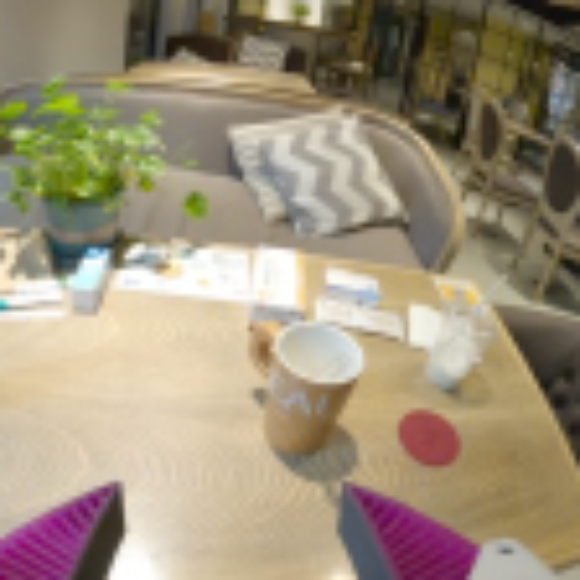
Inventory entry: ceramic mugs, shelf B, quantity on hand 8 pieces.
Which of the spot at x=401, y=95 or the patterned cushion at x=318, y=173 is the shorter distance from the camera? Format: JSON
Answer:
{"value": "patterned cushion at x=318, y=173"}
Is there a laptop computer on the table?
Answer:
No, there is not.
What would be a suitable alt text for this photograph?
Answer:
A brown mug stands on a wooden table in front of a sofa, with a leafy plant to the left.
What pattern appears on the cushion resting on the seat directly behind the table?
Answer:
The cushion bears a zigzag chevron pattern in grey and white.
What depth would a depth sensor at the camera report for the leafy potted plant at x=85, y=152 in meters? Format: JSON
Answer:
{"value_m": 0.59}
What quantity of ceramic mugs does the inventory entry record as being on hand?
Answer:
The entry records 8 pieces on hand.
